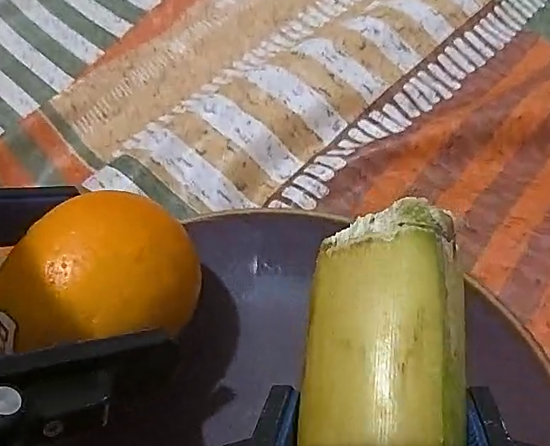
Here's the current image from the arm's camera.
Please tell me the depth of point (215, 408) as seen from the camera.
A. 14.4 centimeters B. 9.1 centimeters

A

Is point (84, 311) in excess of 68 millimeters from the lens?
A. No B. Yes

B

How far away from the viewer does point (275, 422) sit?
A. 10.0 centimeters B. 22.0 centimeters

A

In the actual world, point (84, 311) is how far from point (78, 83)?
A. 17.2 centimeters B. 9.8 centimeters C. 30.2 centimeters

A

